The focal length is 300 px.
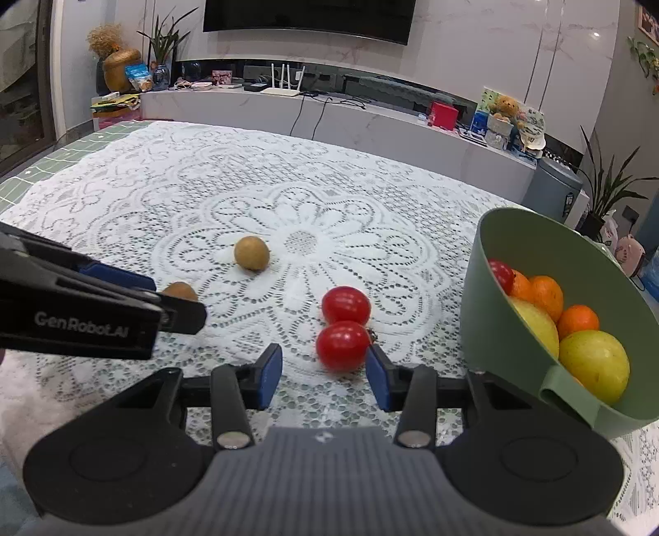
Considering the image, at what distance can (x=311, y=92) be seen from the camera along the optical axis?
1474 millimetres

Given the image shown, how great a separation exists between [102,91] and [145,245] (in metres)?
2.470

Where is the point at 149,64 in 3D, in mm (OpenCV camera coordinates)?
(-1270, -1547, 1571)

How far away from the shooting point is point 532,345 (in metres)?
0.109

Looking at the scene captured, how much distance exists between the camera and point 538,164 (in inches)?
43.87

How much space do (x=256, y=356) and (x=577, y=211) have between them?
1788mm

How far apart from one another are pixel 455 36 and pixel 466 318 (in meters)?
1.701

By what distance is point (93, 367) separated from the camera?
149 mm

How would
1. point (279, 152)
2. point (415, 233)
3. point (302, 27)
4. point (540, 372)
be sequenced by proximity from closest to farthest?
point (540, 372)
point (415, 233)
point (279, 152)
point (302, 27)

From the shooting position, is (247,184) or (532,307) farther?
(247,184)

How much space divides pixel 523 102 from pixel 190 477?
189.8 cm

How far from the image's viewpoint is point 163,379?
7.7cm

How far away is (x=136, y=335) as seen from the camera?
0.305ft

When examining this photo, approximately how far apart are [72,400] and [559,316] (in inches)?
14.31

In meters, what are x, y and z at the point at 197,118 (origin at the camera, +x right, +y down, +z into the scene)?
(-0.753, -0.946, 1.553)

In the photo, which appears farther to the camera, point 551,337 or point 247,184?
point 247,184

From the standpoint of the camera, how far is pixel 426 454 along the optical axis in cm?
4.8

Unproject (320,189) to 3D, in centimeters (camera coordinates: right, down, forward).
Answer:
(-0.4, -10.4, 35.4)

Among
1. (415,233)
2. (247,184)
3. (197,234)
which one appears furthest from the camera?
(247,184)

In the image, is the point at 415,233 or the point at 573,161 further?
the point at 573,161

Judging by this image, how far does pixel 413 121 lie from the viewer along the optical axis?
4.333 feet

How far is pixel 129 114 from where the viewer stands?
5.001ft

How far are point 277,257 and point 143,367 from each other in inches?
5.36
